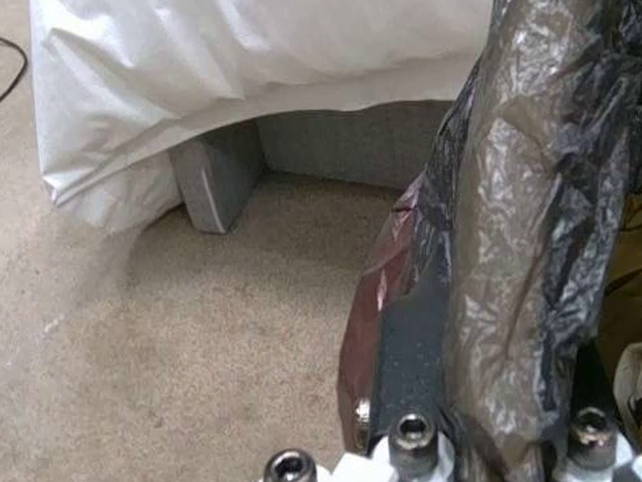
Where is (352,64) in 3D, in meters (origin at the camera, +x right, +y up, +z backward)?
(0.030, 0.117, -0.569)

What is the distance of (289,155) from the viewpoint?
84.9 cm

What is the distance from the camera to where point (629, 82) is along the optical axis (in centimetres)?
11.4

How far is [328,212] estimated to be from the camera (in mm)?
797

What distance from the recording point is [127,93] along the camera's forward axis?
0.687 metres

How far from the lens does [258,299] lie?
0.720 metres

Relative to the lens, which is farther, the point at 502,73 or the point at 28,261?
the point at 28,261

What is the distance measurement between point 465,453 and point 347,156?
71.4 centimetres

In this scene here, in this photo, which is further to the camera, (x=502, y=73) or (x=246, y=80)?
(x=246, y=80)

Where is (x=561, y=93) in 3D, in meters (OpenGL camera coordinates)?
(0.043, 0.020, -0.110)

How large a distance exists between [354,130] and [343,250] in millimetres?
116

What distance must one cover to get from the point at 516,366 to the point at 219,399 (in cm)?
56.2

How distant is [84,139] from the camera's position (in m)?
0.717

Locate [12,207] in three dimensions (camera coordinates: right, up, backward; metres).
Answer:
(-0.409, 0.034, -0.931)

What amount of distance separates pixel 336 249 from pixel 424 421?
64.1 cm

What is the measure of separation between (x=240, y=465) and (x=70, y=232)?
40.3cm

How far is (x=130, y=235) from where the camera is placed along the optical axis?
84.1cm

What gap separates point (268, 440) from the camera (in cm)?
60.4

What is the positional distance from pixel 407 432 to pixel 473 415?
0.011 metres

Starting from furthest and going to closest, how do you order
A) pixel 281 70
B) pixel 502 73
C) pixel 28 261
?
1. pixel 28 261
2. pixel 281 70
3. pixel 502 73

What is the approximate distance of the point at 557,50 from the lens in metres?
0.111

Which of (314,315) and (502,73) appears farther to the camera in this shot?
(314,315)

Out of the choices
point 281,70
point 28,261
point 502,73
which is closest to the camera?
point 502,73
